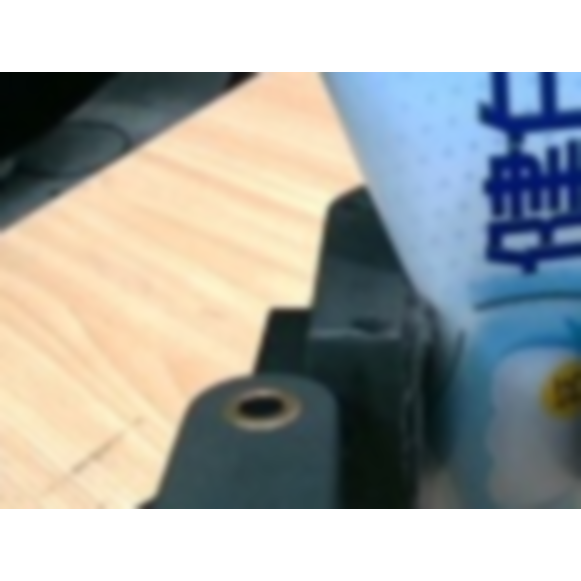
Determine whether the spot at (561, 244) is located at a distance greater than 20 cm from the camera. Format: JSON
{"answer": false}
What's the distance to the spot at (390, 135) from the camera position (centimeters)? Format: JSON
{"answer_cm": 7.7}
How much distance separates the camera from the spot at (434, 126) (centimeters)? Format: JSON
{"answer_cm": 7.5}
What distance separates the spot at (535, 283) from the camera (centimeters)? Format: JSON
{"answer_cm": 7.9}
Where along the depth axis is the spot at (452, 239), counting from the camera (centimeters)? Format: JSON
{"answer_cm": 7.9}
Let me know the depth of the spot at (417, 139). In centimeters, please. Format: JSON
{"answer_cm": 7.6}
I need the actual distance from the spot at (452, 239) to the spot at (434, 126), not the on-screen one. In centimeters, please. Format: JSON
{"answer_cm": 1.0}
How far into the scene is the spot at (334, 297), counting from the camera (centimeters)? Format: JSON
{"answer_cm": 8.2}
